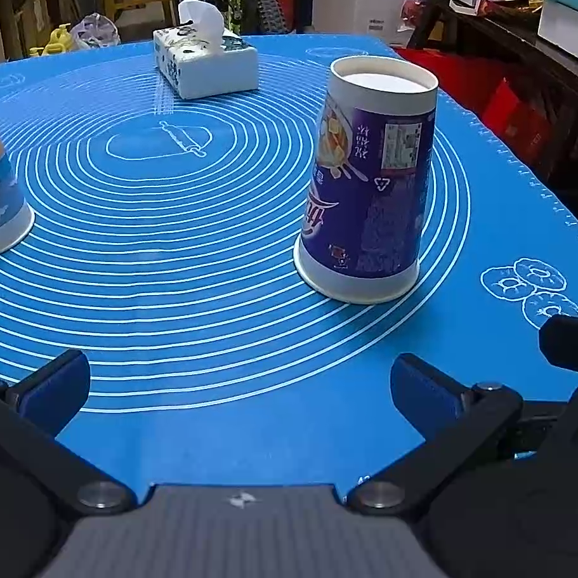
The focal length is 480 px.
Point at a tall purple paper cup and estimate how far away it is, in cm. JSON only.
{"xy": [370, 184], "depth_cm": 22.5}
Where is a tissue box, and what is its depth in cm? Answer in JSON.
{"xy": [208, 61], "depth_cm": 46.6}
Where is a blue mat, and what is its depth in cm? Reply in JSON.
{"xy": [179, 235], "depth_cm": 31.5}
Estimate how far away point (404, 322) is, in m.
0.253
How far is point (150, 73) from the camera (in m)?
0.559
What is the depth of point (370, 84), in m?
0.219
